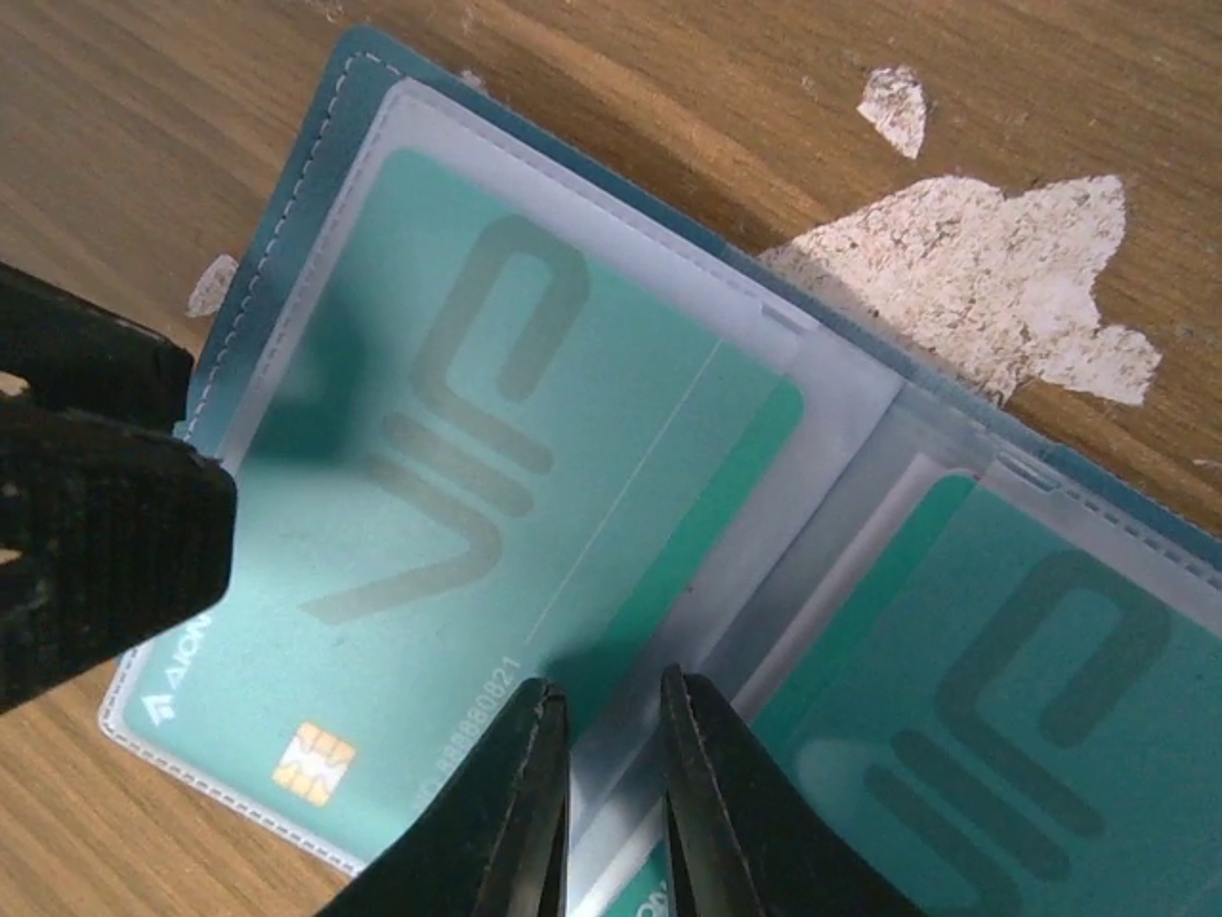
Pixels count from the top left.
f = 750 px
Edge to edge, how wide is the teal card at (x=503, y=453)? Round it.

I'd say 0.06 meters.

